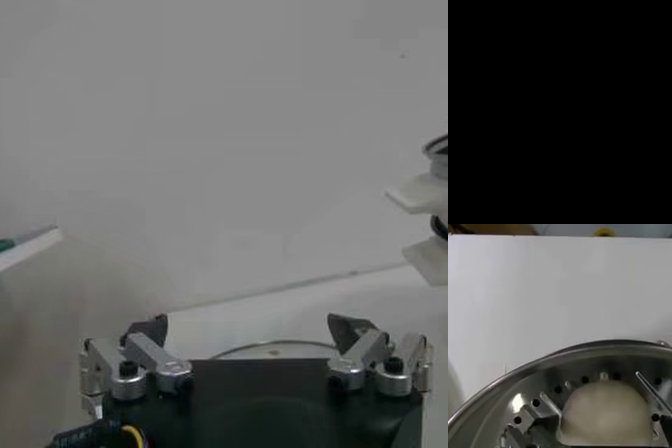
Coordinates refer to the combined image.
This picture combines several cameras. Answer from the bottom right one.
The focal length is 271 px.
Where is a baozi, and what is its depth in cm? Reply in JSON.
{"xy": [603, 414], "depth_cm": 21.6}
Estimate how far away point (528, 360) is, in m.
0.381
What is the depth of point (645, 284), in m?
0.373
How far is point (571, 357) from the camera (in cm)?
16.6
